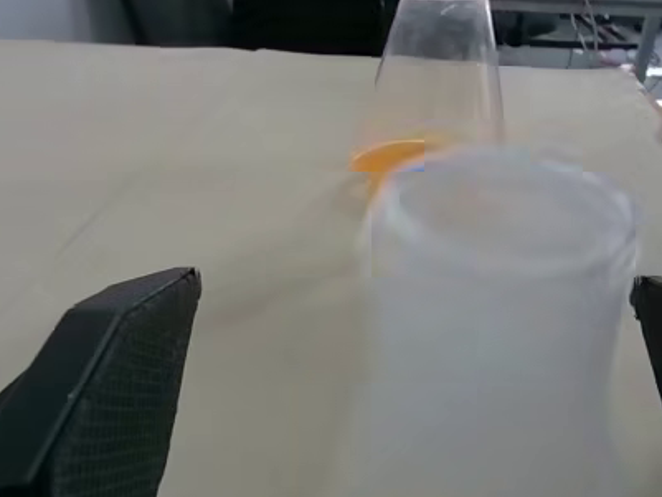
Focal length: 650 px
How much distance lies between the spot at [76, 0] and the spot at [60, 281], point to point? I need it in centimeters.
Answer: 71.9 centimeters.
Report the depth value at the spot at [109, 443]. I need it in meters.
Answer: 0.069 meters.
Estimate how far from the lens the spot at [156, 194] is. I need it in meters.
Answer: 0.427 meters.
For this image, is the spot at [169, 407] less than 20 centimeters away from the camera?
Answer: Yep.
